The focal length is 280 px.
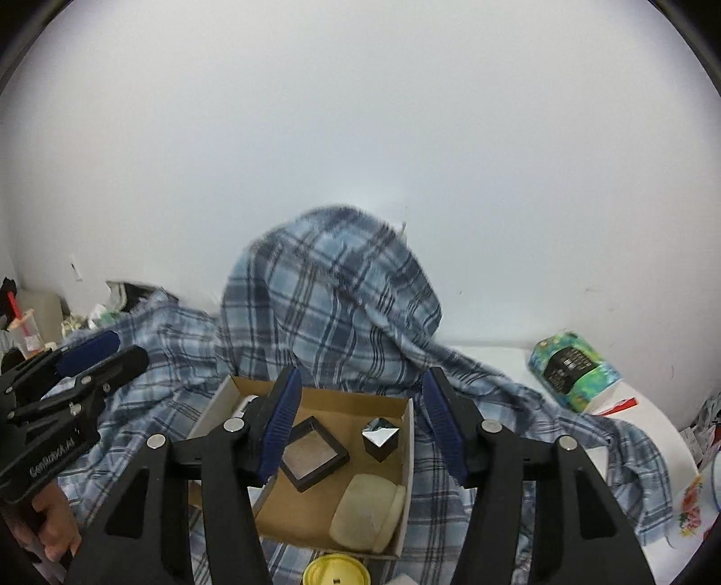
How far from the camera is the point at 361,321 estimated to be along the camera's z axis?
27.6 cm

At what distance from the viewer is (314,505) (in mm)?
222

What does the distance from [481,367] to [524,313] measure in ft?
0.632

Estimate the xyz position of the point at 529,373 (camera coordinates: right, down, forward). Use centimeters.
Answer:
(26.9, 11.3, 36.7)

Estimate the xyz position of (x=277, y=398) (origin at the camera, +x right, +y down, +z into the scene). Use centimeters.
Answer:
(-2.9, 3.4, 9.2)

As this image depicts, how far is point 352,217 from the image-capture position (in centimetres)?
27.1

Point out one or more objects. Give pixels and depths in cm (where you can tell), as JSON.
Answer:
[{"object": "open cardboard box", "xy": [408, 432], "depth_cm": 26.0}, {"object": "cream round case", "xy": [367, 511], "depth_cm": 16.4}, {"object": "flat black frame box", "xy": [314, 452], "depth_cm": 27.6}, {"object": "yellow lid", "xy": [336, 572]}, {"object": "small dark cube", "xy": [381, 437], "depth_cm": 25.4}, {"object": "green tissue pack", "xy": [572, 371], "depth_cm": 28.3}]

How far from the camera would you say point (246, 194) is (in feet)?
1.232

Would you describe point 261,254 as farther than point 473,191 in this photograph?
No

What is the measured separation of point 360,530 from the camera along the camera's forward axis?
15.8 centimetres

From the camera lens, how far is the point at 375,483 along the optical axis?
0.602 feet

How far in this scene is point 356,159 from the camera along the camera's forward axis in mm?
332

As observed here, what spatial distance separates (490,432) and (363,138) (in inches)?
13.83

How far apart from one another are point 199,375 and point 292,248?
25.1cm

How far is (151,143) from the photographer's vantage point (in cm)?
33.8

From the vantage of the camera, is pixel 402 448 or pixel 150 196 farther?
pixel 150 196

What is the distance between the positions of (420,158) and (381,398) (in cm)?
29.9

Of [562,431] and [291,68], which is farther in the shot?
[291,68]
